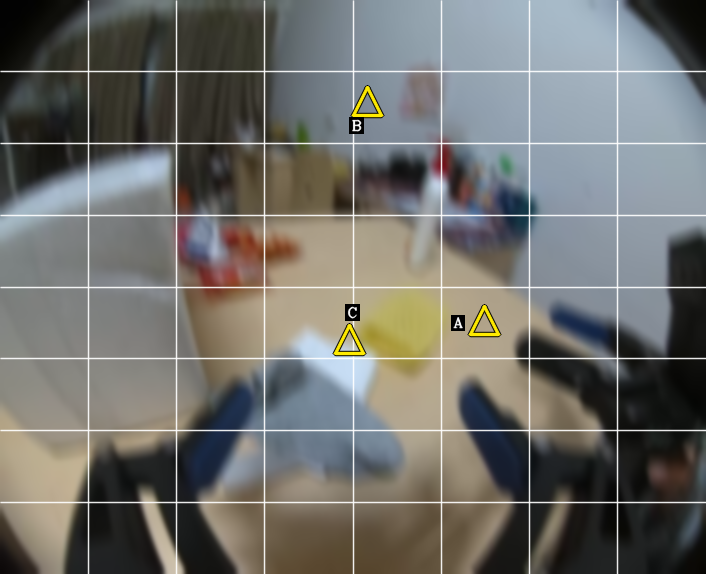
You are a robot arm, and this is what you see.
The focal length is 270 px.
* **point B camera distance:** 133.9 cm
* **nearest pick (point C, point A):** point C
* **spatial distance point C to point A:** 18.9 cm
